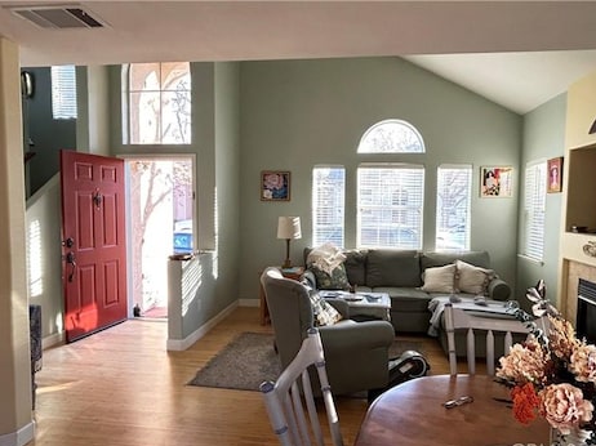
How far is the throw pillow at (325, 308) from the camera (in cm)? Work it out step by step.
Endpoints: (314, 290), (322, 326)
Physical span ~ 28.5 cm
Span in pixels = sqrt((322 - 314)**2 + (326 - 290)**2) = 37 px
Focal length ~ 420 px
Distance from the camera = focal length * physical span / span in pixels = 420 * 28.5 / 37 = 323.5 cm
